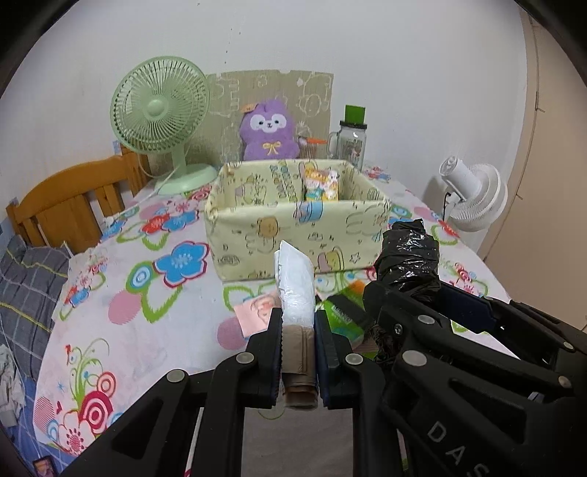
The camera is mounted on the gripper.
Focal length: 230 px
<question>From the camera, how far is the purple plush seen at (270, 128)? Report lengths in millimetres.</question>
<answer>486 mm.</answer>
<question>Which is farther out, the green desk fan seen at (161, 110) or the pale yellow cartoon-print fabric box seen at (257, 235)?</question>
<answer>The green desk fan.</answer>
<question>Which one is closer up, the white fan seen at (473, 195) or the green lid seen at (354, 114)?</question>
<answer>The green lid.</answer>
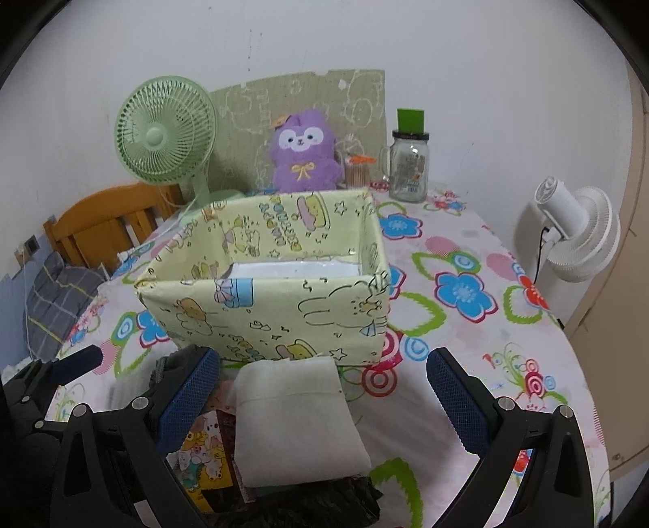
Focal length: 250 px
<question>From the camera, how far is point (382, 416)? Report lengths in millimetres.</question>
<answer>167 mm.</answer>
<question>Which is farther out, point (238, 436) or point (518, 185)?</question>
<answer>Point (518, 185).</answer>
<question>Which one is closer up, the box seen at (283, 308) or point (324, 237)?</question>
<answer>The box seen at (283, 308).</answer>
